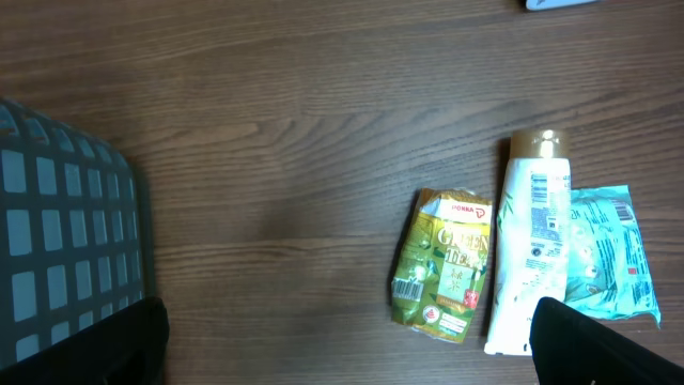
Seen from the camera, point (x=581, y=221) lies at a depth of 315 mm.
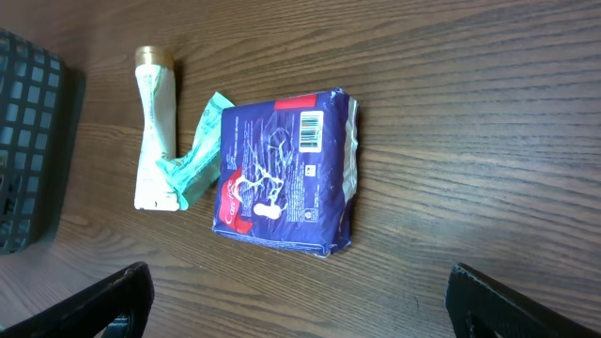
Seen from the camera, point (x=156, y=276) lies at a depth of 400 mm.
